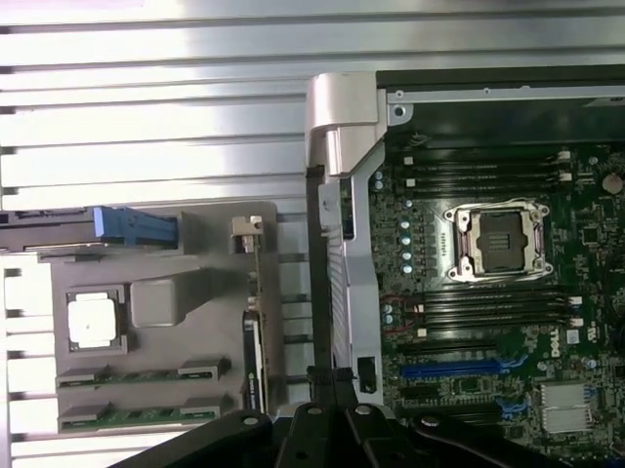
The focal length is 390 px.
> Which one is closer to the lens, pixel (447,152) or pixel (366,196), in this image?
Pixel (366,196).
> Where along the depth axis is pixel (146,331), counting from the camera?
Roughly 0.365 meters.
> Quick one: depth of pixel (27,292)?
Roughly 0.371 meters.
